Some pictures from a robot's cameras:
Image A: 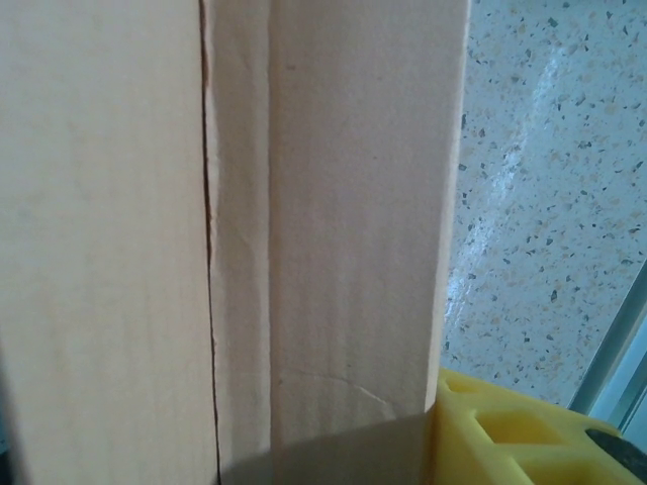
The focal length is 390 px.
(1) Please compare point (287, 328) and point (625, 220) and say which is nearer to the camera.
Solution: It's point (287, 328).
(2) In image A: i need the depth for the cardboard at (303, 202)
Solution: 6.1 cm or so.
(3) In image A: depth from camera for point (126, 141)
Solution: 4.9 cm, roughly.
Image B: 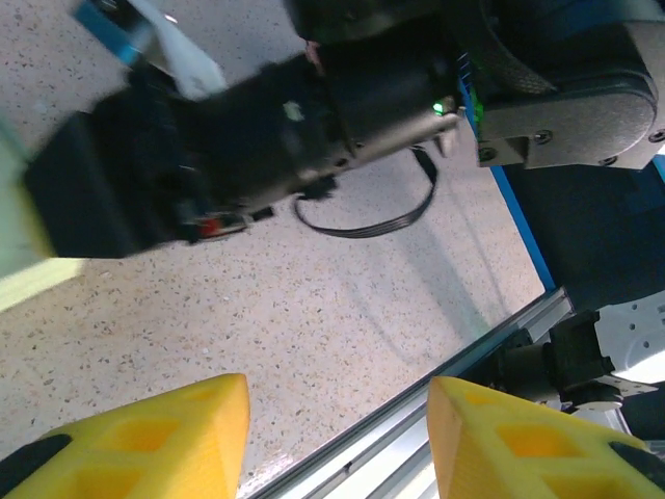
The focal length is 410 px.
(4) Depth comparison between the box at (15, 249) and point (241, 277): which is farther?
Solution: That would be point (241, 277).
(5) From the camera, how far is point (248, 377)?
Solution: Looks like 28.8 cm.
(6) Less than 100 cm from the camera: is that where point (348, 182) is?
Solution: Yes
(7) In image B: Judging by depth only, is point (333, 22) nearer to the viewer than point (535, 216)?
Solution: Yes
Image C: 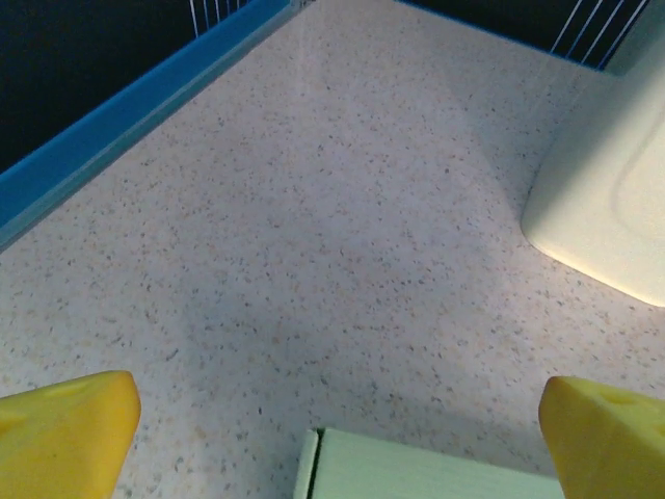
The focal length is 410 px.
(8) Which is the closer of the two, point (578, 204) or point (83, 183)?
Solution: Pretty sure it's point (578, 204).
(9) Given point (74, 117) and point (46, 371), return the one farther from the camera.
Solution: I think point (74, 117).
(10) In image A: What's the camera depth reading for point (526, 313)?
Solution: Approximately 17.3 cm.
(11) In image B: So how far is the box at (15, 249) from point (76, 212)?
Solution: Best guess: 3.2 cm.
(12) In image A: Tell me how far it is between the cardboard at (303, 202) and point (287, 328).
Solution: The distance is about 2.1 cm.
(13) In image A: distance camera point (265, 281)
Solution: Close to 6.4 cm.
